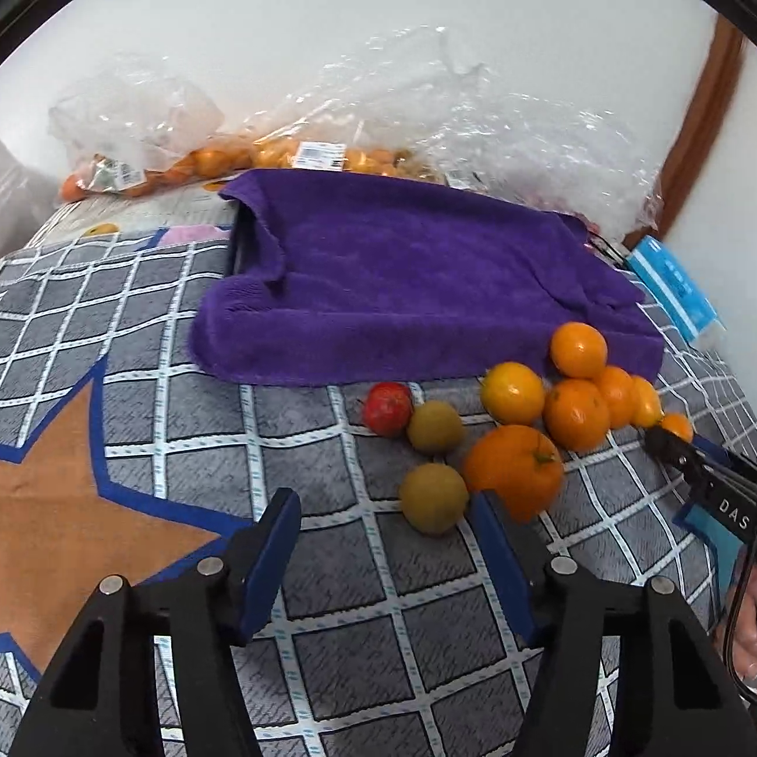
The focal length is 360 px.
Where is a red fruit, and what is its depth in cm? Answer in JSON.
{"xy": [388, 408], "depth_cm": 15.2}
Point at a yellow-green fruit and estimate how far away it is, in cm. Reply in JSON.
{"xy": [432, 498], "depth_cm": 13.0}
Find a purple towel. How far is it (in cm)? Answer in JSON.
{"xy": [410, 280], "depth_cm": 23.5}
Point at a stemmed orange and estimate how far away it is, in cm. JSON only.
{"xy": [513, 469], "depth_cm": 13.1}
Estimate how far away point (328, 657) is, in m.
0.10
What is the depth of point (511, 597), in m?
0.07
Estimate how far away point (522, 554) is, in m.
0.08
